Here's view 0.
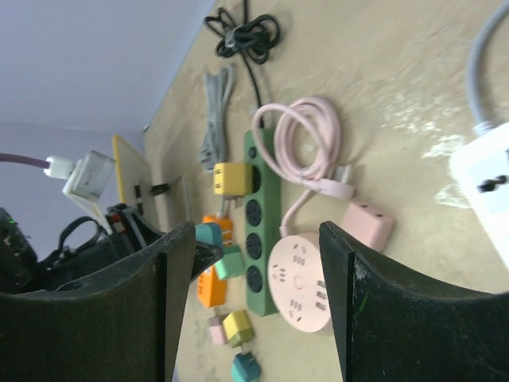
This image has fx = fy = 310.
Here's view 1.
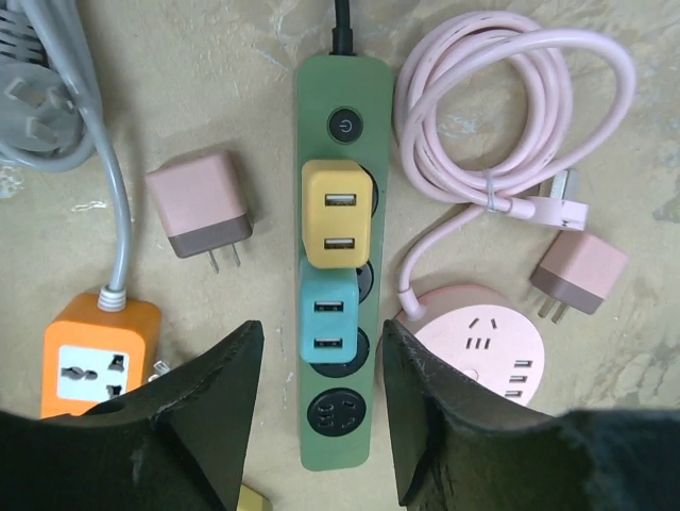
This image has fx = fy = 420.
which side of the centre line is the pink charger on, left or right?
Left
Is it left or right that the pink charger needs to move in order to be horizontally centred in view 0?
Left
